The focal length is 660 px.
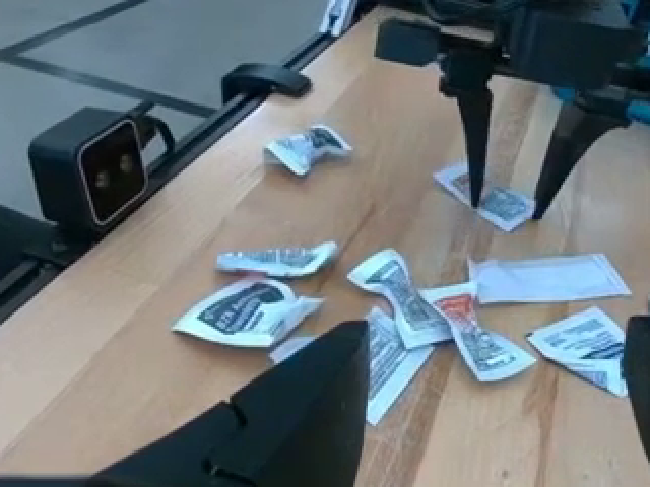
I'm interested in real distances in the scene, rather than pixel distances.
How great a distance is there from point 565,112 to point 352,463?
0.319 m

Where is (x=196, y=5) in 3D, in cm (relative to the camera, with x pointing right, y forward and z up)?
(-52.7, 286.2, 100.6)

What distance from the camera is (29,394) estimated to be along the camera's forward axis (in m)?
0.274

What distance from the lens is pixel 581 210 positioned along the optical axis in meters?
0.394

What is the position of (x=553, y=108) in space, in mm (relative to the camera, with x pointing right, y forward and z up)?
(185, 511, 110)

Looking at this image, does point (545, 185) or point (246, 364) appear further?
point (545, 185)

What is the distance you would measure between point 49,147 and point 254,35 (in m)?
2.468

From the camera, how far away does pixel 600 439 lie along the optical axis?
10.25 inches

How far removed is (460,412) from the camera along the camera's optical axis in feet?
0.888

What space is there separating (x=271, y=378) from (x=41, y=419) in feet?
0.697

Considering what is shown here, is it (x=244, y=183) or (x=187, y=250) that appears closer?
(x=187, y=250)

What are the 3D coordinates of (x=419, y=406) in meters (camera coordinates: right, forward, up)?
(0.040, 0.272, -0.068)

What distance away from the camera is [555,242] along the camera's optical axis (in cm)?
36.7

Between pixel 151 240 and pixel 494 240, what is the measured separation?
18.2 cm

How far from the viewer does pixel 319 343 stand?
95mm

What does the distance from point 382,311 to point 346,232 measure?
0.217 ft

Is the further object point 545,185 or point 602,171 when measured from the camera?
point 602,171

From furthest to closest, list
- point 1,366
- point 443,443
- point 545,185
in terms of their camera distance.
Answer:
point 545,185, point 1,366, point 443,443

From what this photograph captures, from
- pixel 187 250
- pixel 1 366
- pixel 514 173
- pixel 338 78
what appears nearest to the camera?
pixel 1 366

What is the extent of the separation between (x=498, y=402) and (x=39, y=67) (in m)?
2.347

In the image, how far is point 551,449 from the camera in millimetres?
257

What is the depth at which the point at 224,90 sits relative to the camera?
503 millimetres

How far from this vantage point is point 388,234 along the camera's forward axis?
365 mm
